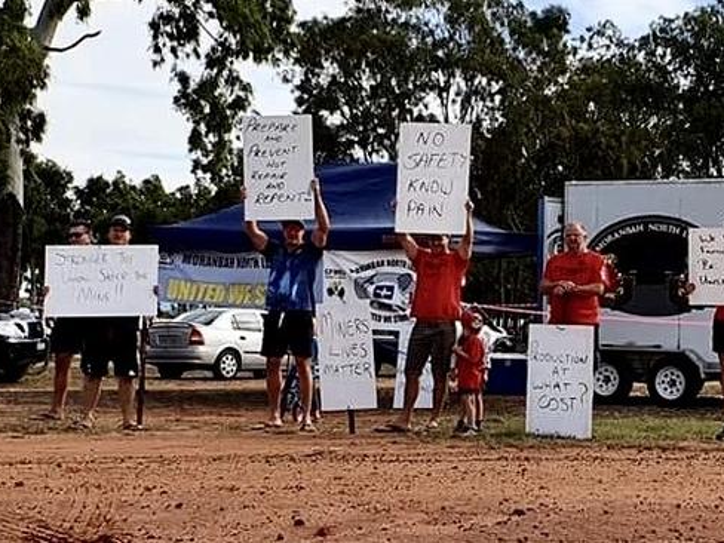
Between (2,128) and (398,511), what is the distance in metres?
18.1

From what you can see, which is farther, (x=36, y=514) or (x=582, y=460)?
(x=582, y=460)

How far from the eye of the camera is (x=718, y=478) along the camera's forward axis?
9619 millimetres

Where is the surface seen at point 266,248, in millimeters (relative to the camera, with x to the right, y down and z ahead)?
(-787, -189, 13073)

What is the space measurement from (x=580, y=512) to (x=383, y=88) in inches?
1301

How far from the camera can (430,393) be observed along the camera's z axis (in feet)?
48.0

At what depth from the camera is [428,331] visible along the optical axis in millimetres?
12530

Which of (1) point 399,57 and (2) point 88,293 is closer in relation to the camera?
(2) point 88,293

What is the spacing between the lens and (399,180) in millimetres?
12452

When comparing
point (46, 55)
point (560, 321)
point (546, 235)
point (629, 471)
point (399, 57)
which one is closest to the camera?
point (629, 471)

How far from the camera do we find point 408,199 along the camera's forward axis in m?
12.4

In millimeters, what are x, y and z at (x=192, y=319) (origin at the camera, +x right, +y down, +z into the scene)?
(-2843, 807, 26617)

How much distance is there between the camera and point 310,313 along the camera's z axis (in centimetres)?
1273

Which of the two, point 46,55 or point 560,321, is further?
point 46,55

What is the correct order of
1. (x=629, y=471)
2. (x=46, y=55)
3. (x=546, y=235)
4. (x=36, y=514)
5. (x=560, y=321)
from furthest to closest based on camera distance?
(x=46, y=55) > (x=546, y=235) > (x=560, y=321) > (x=629, y=471) > (x=36, y=514)

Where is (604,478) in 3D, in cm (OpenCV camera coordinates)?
(146, 124, 954)

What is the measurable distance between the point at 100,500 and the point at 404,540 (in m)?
1.91

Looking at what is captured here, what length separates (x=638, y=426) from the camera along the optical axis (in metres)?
14.0

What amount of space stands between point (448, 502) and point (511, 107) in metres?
31.8

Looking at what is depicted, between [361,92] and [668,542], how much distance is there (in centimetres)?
3399

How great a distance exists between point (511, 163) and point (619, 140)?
3.13 meters

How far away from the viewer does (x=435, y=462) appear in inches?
407

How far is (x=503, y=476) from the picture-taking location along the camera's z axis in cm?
954
